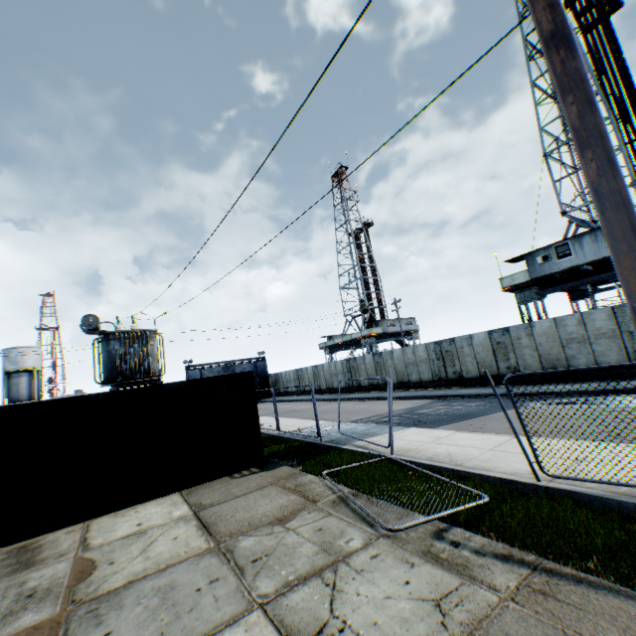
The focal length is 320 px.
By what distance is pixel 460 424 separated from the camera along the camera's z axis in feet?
39.4

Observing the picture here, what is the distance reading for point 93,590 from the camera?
185 inches

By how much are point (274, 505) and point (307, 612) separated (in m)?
3.35

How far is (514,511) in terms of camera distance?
15.9 feet

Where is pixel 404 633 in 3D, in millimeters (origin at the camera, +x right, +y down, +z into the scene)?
(848, 3075, 3100)

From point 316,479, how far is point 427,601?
477cm

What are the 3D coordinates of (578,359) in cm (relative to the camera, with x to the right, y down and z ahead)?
(1330, 210, 1622)

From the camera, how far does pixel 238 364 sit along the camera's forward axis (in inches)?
1768

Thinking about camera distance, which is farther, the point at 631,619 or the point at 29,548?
the point at 29,548

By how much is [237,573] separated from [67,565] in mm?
3512

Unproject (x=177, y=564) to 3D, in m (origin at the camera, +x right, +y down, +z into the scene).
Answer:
(-2.22, 3.91, 5.03)

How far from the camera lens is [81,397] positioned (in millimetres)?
8227

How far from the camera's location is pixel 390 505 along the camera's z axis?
5.88 meters

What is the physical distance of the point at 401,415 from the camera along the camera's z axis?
15875mm

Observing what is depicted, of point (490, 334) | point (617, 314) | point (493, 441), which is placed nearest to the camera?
point (493, 441)

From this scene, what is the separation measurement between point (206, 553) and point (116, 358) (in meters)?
14.8

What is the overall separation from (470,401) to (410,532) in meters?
13.5

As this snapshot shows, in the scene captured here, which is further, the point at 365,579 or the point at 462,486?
the point at 462,486

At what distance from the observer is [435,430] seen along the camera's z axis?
35.8 feet

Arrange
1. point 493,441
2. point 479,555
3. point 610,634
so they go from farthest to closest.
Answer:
point 493,441, point 479,555, point 610,634

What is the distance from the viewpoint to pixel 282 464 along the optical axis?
10.5 metres

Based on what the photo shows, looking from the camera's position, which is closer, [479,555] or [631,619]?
[631,619]

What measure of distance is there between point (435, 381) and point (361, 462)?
55.2 feet
